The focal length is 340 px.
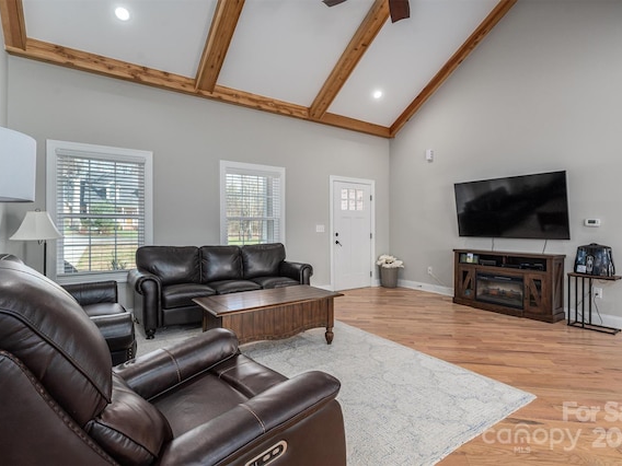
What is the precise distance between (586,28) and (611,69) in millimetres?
644

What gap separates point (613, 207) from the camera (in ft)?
12.4

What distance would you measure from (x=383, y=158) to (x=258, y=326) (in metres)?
4.82

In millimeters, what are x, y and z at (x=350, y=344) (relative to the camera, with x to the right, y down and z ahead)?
(403, 1107, 3331)

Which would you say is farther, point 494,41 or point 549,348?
point 494,41

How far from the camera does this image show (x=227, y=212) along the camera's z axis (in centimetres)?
504

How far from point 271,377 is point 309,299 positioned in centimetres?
164

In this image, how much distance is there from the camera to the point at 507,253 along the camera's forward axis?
444cm

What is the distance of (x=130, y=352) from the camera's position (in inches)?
91.0

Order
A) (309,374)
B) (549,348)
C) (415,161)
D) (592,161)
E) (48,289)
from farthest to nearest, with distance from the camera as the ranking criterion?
(415,161) > (592,161) > (549,348) > (309,374) > (48,289)

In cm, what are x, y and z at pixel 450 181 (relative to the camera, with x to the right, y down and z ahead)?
(237, -88, 558)

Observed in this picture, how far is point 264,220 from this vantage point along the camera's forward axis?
17.8ft

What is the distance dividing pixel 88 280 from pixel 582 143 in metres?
6.28

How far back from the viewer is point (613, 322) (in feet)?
12.4

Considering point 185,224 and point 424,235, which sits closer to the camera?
point 185,224

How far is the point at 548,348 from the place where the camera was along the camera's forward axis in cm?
316

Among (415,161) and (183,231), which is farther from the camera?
(415,161)

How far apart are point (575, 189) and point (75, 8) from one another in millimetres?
6089

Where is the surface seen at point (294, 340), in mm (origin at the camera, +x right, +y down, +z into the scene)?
(-169, 1107, 3460)

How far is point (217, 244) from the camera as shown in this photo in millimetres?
4955

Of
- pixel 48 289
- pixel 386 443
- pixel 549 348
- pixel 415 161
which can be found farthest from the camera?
pixel 415 161

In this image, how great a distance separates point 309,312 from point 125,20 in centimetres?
378

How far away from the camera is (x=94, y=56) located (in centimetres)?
405
